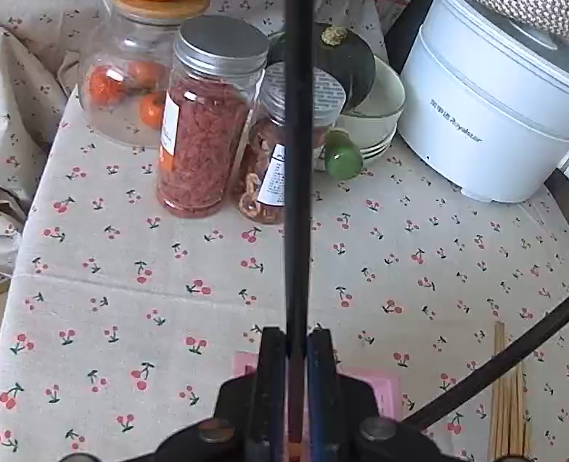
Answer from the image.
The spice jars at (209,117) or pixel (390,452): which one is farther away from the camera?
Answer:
the spice jars at (209,117)
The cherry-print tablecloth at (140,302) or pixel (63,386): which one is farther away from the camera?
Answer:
the cherry-print tablecloth at (140,302)
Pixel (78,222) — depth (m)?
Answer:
0.310 m
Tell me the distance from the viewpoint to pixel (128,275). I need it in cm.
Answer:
29.6 cm
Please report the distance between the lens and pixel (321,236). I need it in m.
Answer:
0.370 m
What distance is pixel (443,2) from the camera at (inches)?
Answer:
15.0 in
